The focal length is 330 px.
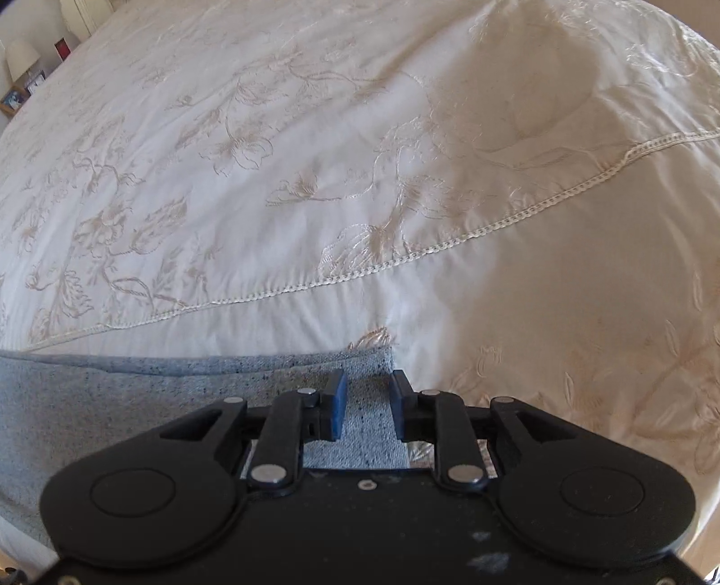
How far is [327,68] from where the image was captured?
30.6cm

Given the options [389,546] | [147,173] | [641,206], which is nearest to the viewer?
[389,546]

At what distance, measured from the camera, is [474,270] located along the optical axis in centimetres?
18.5

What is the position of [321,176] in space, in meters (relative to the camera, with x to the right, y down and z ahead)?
(-0.038, -0.092, 0.244)

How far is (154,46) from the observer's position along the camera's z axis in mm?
490

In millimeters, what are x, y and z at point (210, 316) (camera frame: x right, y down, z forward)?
(-106, 12, 207)

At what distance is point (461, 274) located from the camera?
187mm

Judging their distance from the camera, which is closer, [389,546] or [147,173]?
[389,546]

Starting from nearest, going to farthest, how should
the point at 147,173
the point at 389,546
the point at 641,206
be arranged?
the point at 389,546 → the point at 641,206 → the point at 147,173

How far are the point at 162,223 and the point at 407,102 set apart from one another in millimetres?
235

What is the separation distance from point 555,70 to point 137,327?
1.244 feet

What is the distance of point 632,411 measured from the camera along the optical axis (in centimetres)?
11.3

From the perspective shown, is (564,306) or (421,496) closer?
(421,496)

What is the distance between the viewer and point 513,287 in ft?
0.56

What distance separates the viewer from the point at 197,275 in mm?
222

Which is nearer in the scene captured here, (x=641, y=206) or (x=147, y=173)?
(x=641, y=206)

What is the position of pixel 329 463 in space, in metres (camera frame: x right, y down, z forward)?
(-0.020, 0.078, 0.145)

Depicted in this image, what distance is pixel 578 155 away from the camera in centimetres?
16.5

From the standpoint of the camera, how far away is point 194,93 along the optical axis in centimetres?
32.4

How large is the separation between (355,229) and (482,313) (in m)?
0.10

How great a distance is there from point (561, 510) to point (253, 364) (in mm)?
174

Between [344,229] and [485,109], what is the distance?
0.15m

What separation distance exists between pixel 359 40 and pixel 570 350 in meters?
0.40
